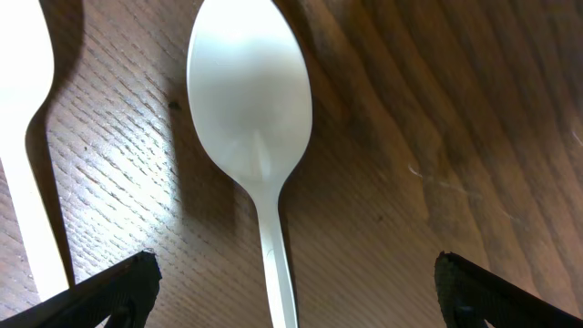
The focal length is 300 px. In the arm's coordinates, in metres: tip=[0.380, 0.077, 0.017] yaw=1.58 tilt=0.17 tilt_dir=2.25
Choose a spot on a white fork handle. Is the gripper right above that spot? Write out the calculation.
White fork handle: pixel (46, 261)
Going straight down, the gripper lands at: (282, 225)
Error right in the image ~ -0.094 m
Error up in the image ~ -0.012 m
Image right, in the arm's axes = (cos(yaw), sin(yaw)) = (cos(1.58), sin(1.58)) = (-0.009, 1.000)
Image up, in the arm's axes = (-sin(yaw), cos(yaw)) = (-1.000, -0.009)
Move = error right * image right + error up * image up = -0.094 * (-0.009, 1.000) + (-0.012) * (-1.000, -0.009) = (0.013, -0.094) m
Goal = tip + move = (0.380, 0.077) + (0.013, -0.094) = (0.393, -0.017) m
Distance to move = sqrt(0.013**2 + (-0.094)**2) = 0.095 m
Lined up (within 0.02 m)? 0.095 >= 0.02, so no
